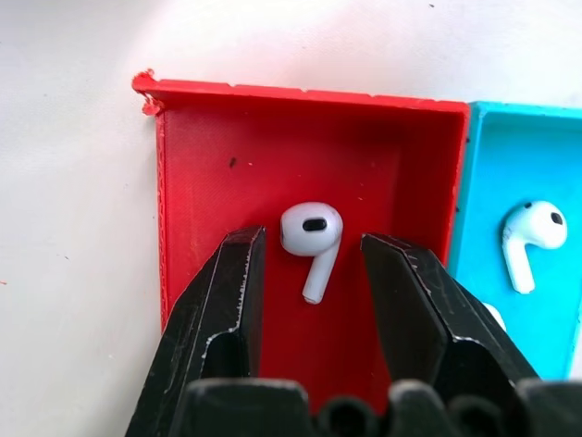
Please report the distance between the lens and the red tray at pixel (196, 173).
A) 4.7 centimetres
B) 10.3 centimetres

B) 10.3 centimetres

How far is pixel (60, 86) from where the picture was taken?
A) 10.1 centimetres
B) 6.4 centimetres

A) 10.1 centimetres

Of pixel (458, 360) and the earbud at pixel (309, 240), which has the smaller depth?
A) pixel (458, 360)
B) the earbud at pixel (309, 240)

A) pixel (458, 360)

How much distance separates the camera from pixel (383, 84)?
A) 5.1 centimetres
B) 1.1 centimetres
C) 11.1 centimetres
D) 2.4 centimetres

C) 11.1 centimetres

